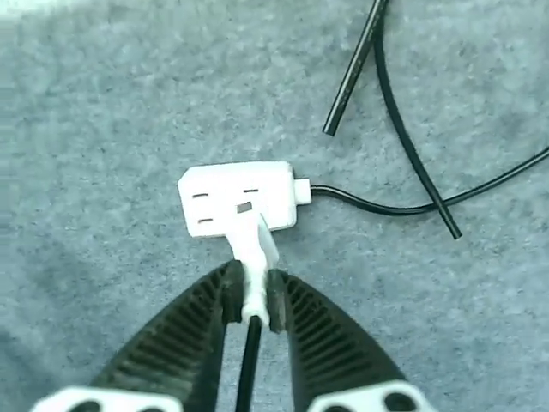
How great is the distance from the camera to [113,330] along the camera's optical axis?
0.721ft

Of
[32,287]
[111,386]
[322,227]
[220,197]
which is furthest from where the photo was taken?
[32,287]

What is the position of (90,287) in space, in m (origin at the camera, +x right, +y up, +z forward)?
(-0.104, -0.044, 0.209)

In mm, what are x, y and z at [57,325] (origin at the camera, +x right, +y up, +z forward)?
(-128, -67, 219)

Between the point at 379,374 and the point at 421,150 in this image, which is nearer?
the point at 379,374

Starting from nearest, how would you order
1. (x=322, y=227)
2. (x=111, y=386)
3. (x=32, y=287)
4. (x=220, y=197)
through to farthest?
(x=111, y=386), (x=220, y=197), (x=322, y=227), (x=32, y=287)

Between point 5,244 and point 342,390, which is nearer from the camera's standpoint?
point 342,390

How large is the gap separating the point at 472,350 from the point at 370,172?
122mm

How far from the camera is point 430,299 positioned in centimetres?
20.4

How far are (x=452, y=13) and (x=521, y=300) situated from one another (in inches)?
5.76

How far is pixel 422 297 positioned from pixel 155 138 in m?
0.15

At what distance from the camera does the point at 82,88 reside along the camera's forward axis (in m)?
0.17

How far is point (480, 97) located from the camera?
0.16 meters

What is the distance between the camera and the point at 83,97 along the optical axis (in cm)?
17.0

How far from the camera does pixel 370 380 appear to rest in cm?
8.1

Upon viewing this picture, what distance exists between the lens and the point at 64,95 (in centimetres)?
17.0

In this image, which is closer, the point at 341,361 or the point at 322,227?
the point at 341,361

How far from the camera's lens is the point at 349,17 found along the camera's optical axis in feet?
0.50

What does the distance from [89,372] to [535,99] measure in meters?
0.27

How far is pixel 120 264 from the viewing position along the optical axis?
0.665 feet

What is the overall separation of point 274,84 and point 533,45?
10.4 cm

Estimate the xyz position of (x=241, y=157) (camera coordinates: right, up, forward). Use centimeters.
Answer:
(-2.0, 2.3, 17.7)

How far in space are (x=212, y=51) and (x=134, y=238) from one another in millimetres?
99
